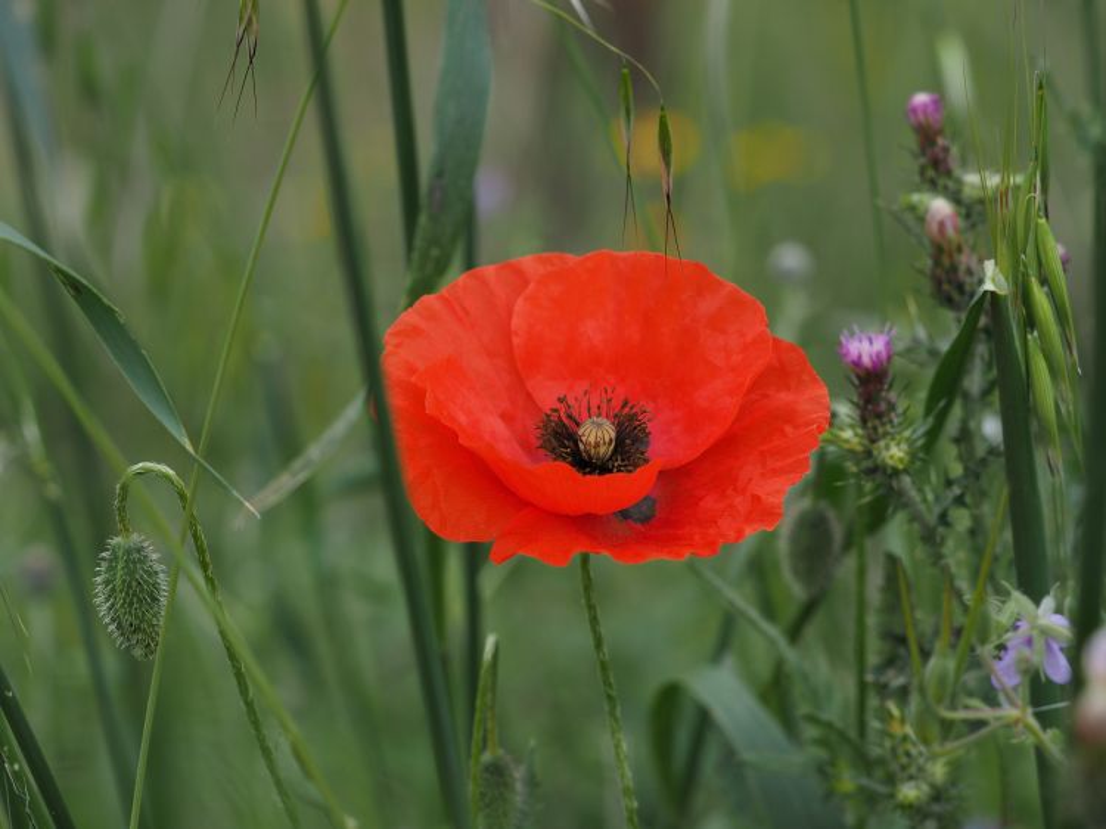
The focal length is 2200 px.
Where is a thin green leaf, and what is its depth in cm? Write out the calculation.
Pixel: (950, 375)
Edges: (923, 449), (981, 291)
Size in the image = √((981 − 923)² + (449 − 291)²) = 168 px
True size ≈ 2.7 cm
Depth = focal length × true size / size in the image = 2200 × 2.7 / 168 = 35.4 cm
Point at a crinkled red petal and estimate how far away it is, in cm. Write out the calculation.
Pixel: (704, 484)
Edges: (497, 561), (828, 410)
Size in the image = √((828 − 497)² + (561 − 410)²) = 364 px
True size ≈ 5.6 cm
Depth = focal length × true size / size in the image = 2200 × 5.6 / 364 = 33.8 cm
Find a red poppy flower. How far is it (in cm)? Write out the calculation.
Pixel: (600, 410)
Edges: (388, 393), (826, 424)
Size in the image = √((826 − 388)² + (424 − 393)²) = 439 px
True size ≈ 7.1 cm
Depth = focal length × true size / size in the image = 2200 × 7.1 / 439 = 35.6 cm
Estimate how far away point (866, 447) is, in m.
0.36
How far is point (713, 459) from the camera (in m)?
0.35
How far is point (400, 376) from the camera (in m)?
0.35
